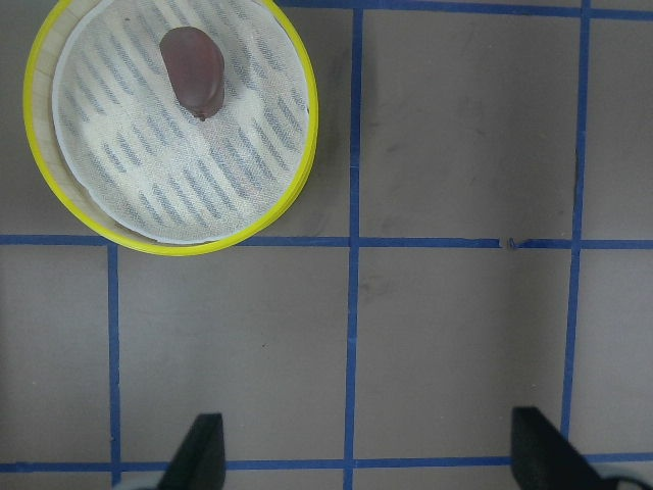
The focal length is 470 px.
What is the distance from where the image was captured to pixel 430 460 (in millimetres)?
512

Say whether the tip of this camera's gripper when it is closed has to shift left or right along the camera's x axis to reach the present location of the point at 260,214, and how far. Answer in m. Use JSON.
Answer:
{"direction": "left", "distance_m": 0.077}

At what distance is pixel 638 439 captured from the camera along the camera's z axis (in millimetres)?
525

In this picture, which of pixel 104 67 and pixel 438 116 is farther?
pixel 438 116

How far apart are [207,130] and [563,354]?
17.17 inches

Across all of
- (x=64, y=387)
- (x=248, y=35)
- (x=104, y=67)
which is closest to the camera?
(x=248, y=35)

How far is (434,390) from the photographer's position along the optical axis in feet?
1.661

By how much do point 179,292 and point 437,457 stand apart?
0.329 m

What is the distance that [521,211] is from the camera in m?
0.496

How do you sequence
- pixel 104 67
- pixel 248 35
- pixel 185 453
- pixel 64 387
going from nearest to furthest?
pixel 185 453 < pixel 248 35 < pixel 104 67 < pixel 64 387

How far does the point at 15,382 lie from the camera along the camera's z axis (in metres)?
0.479

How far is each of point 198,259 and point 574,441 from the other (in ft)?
1.495

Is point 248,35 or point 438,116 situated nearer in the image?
point 248,35

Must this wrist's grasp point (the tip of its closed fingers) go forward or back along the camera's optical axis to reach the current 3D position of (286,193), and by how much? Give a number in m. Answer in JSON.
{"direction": "forward", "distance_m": 0.248}

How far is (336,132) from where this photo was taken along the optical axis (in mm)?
480

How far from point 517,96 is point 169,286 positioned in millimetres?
408

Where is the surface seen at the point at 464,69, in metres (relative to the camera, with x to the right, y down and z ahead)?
(0.135, -0.176, 0.481)

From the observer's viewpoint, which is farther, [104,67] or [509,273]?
[509,273]

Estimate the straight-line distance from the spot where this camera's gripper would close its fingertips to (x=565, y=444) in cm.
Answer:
6.3

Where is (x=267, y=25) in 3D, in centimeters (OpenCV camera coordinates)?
(-5.3, -17.6, 38.3)

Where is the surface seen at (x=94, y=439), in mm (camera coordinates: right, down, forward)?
(-248, 206, 488)

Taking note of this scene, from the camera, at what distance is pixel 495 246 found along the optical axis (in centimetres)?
49.8

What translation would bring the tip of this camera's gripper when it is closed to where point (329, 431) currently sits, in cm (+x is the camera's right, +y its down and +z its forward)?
(-1.5, 14.2, 34.3)

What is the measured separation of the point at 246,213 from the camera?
1.442ft

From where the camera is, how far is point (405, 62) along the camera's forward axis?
477 millimetres

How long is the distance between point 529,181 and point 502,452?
0.297 m

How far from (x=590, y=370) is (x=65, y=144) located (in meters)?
0.569
